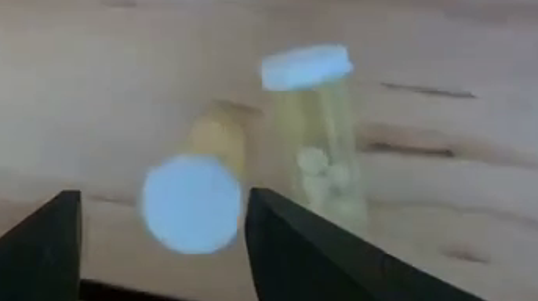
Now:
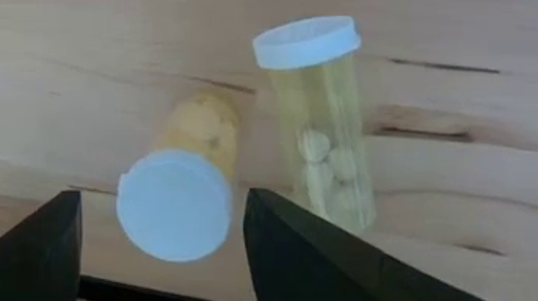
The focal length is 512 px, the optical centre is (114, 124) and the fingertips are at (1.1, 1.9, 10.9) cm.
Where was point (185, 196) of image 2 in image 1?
[200, 191]
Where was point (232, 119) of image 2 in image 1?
[241, 136]
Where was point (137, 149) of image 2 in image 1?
[152, 162]
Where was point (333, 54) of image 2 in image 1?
[329, 77]
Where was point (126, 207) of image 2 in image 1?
[147, 200]
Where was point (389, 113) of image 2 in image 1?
[379, 132]
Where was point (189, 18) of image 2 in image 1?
[203, 44]
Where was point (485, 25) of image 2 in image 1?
[462, 55]
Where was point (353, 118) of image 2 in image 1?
[348, 135]
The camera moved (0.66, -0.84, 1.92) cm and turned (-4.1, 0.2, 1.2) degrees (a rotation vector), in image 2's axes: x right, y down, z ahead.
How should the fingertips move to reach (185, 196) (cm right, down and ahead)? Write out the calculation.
Same point in image 1: (200, 191)
Lens distortion: small
With the camera's turn undone = (200, 191) rotated by (4.1, -0.2, -1.2) degrees = (199, 152)
Parallax in y = 152 - 196 = -44 px
Pixels from centre = 152 - 124 = 28 px
Depth = (focal length * move down - pixels from centre * move ahead) / parallax = (512 * (-0.84) - 28 * 1.92) / (-44) = (-430.08 - 53.76) / (-44) = -483.84 / (-44) = 11.0 cm
Right of the camera = (x - centre x) * depth / focal length = (185 - 114) * 11.0 / 512 = 1.5 cm
Down from the camera = (y - centre y) * depth / focal length = (196 - 124) * 11.0 / 512 = 1.5 cm
Offset = (right, down, depth) - fingertips = (1.5, 1.5, 11.0) - (1.1, 1.9, 10.9) = (0.4, -0.4, 0.1) cm
Would closing now pinch that exact spot? yes
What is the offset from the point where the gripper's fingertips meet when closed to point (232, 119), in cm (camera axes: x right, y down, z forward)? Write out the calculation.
Same point in image 1: (241, 136)
Lens distortion: small
With the camera's turn undone = (241, 136) rotated by (4.1, -0.2, -1.2) degrees = (239, 97)
Parallax in y = 97 - 119 = -22 px
Pixels from centre = 97 - 124 = -27 px
Depth = (focal length * move down - pixels from centre * move ahead) / parallax = (512 * (-0.84) - (-27) * 1.92) / (-22) = (-430.08 - (-51.84)) / (-22) = -378.24 / (-22) = 17.2 cm
Right of the camera = (x - centre x) * depth / focal length = (232 - 114) * 17.2 / 512 = 4.0 cm
Down from the camera = (y - centre y) * depth / focal length = (119 - 124) * 17.2 / 512 = -0.2 cm
Offset = (right, down, depth) - fingertips = (4.0, -0.2, 17.2) - (1.1, 1.9, 10.9) = (2.9, -2.1, 6.3) cm
Would closing now pinch that exact spot? no
